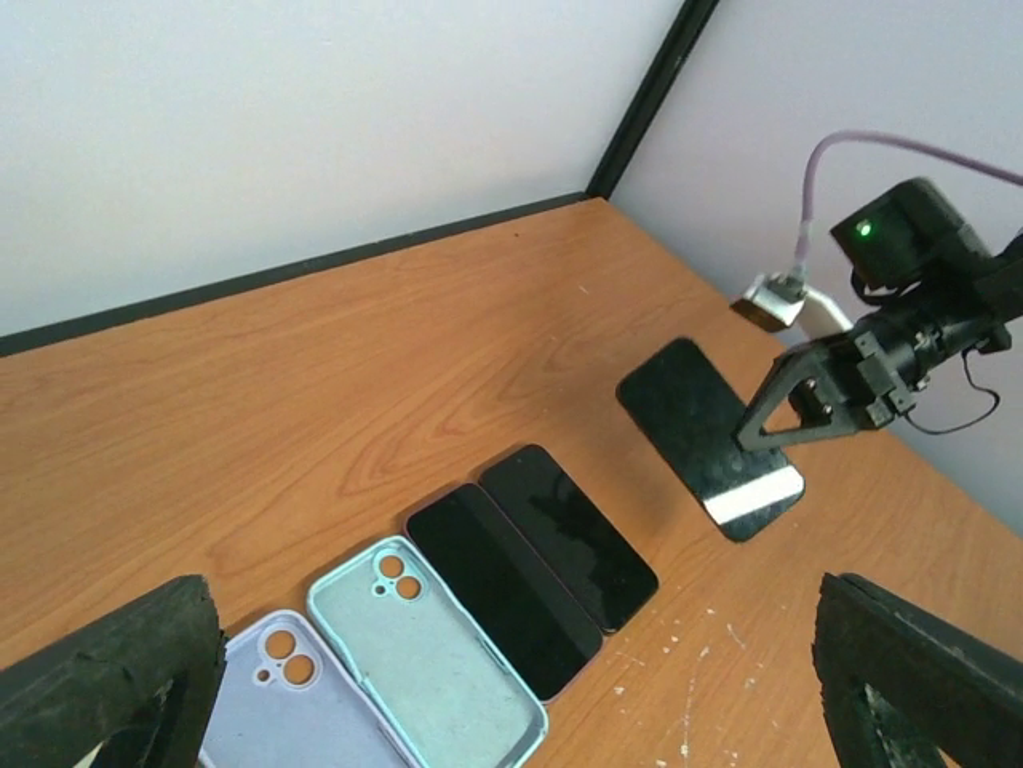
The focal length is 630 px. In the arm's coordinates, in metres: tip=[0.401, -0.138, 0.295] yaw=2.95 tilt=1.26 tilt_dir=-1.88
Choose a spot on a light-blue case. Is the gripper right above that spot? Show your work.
Light-blue case: pixel (459, 708)
Where the gripper would land: below the image
Error right in the image ~ 0.071 m
Error up in the image ~ 0.085 m
Image right, in the arm's axes = (cos(yaw), sin(yaw)) = (cos(2.95), sin(2.95)) = (-0.982, 0.190)
Image up, in the arm's axes = (-sin(yaw), cos(yaw)) = (-0.190, -0.982)
Move = error right * image right + error up * image up = 0.071 * (-0.982, 0.190) + 0.085 * (-0.190, -0.982) = (-0.086, -0.070) m
Goal = tip + move = (0.401, -0.138) + (-0.086, -0.070) = (0.315, -0.208) m
Distance to move = sqrt((-0.086)**2 + (-0.070)**2) = 0.111 m
Lined up (within 0.02 m)? 0.111 >= 0.02, so no
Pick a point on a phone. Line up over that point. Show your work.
Phone: pixel (605, 575)
Where the gripper would land: below the image
Error right in the image ~ 0.172 m
Error up in the image ~ 0.187 m
Image right, in the arm's axes = (cos(yaw), sin(yaw)) = (cos(2.95), sin(2.95)) = (-0.982, 0.190)
Image up, in the arm's axes = (-sin(yaw), cos(yaw)) = (-0.190, -0.982)
Move = error right * image right + error up * image up = 0.172 * (-0.982, 0.190) + 0.187 * (-0.190, -0.982) = (-0.204, -0.151) m
Goal = tip + move = (0.401, -0.138) + (-0.204, -0.151) = (0.197, -0.289) m
Distance to move = sqrt((-0.204)**2 + (-0.151)**2) = 0.254 m
Lined up before the move (within 0.02 m)? 0.254 >= 0.02, so no
